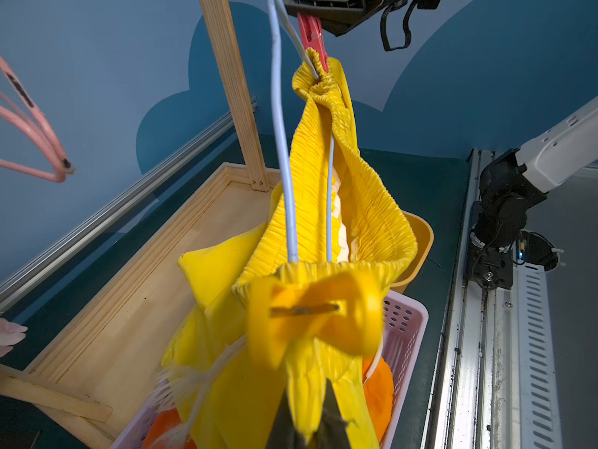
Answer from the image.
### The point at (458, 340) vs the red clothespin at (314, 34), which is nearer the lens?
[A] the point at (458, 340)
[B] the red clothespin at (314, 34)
[B] the red clothespin at (314, 34)

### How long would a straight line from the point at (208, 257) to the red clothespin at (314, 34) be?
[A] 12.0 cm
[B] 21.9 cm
[B] 21.9 cm

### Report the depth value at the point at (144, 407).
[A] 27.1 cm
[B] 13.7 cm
[A] 27.1 cm

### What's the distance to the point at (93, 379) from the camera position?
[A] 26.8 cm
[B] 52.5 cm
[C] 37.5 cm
[C] 37.5 cm

